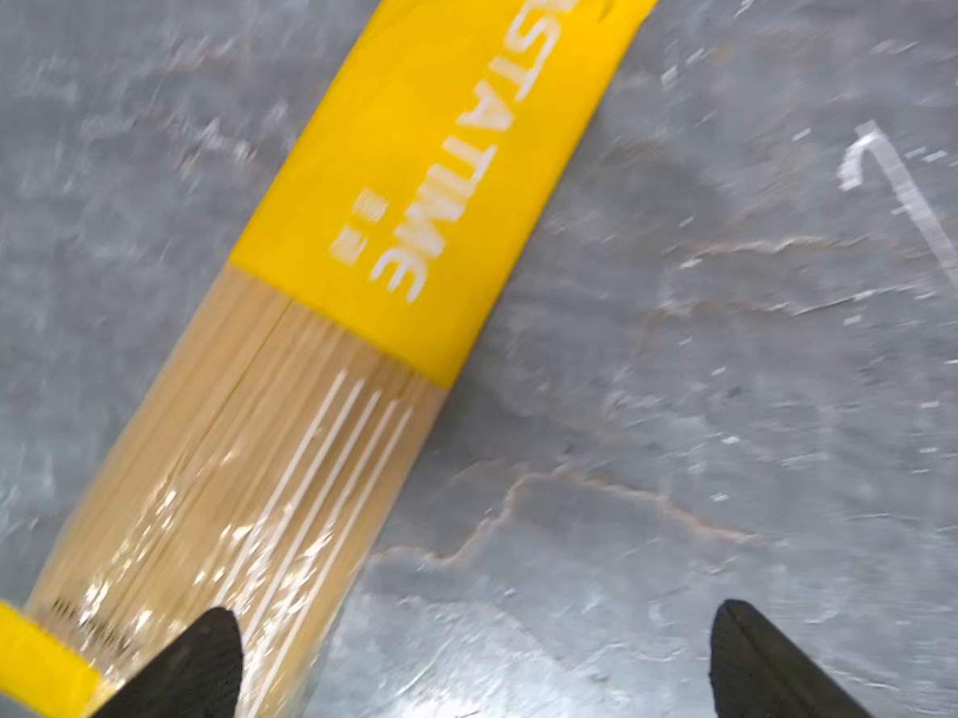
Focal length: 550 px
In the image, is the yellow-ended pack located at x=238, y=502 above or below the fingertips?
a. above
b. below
a. above
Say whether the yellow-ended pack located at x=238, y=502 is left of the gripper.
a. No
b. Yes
b. Yes
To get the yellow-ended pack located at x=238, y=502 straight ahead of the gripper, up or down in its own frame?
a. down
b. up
a. down
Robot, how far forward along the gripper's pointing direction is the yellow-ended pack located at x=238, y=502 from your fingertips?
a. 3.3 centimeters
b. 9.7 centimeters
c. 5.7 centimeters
c. 5.7 centimeters
